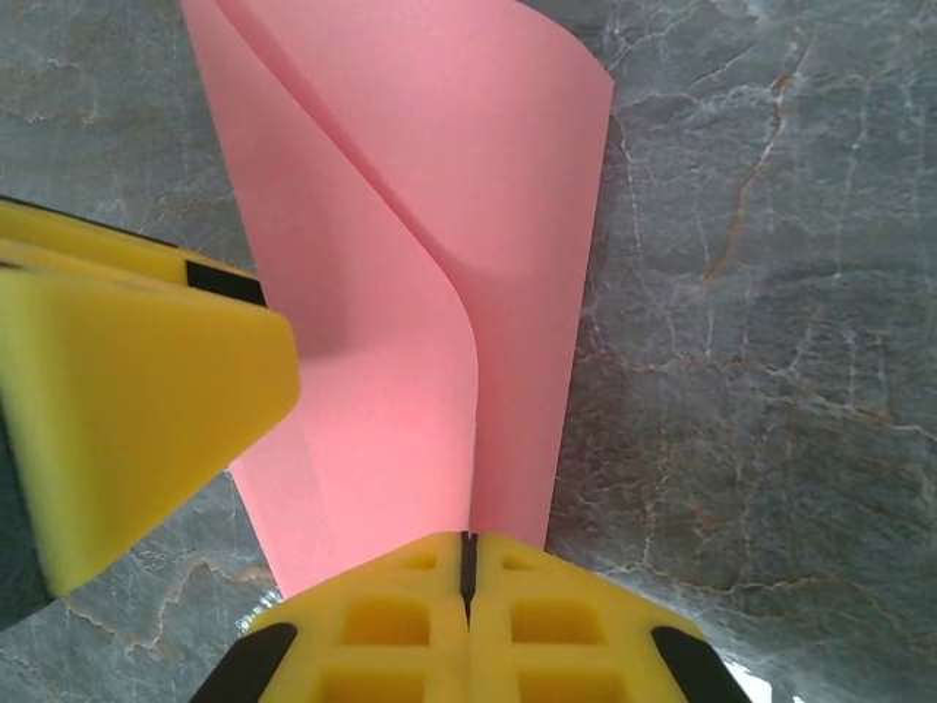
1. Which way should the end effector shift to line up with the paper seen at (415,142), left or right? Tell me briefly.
In this image, the paper seen at (415,142) sits on the gripper's left.
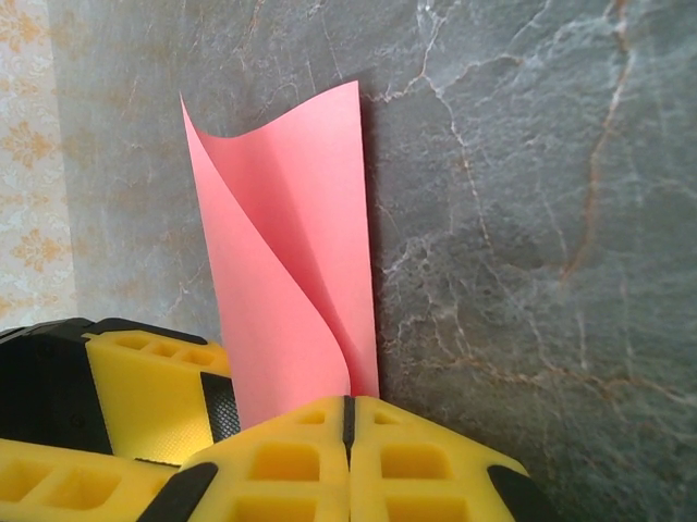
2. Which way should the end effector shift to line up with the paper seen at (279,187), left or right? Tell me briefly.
In this image, the paper seen at (279,187) sits on the gripper's left.
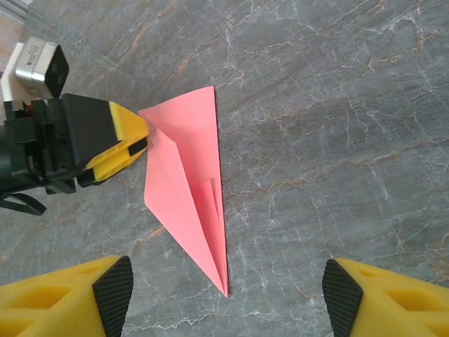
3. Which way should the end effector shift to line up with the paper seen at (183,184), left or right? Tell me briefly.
In this image, the paper seen at (183,184) sits on the gripper's left.
